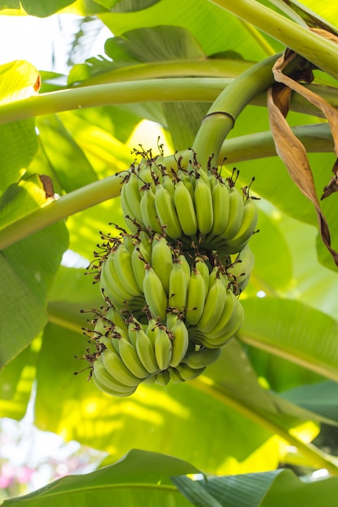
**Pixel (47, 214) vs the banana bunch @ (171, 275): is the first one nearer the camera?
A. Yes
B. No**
B

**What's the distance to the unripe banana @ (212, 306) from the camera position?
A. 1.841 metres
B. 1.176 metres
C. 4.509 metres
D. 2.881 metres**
A

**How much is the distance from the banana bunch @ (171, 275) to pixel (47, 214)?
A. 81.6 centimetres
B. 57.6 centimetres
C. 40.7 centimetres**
A

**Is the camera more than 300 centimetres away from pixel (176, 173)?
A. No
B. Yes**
A

